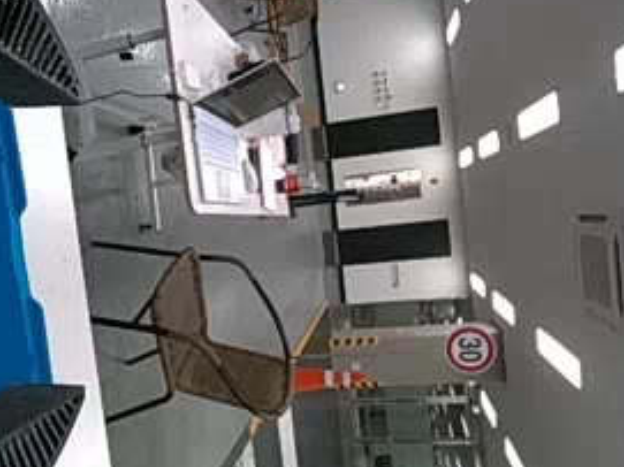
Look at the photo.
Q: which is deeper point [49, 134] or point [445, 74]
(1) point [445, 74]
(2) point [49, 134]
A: 1
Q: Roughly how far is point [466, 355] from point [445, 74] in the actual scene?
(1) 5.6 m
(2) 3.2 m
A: 1
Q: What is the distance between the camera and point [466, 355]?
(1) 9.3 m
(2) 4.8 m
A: 2
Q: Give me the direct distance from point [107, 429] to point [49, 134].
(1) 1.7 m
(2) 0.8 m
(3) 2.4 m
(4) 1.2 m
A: 1
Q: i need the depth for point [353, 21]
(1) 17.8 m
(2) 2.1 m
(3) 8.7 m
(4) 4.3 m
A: 3
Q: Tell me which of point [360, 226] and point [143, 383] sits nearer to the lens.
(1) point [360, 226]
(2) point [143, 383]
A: 2
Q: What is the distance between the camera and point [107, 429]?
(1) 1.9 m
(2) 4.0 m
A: 1
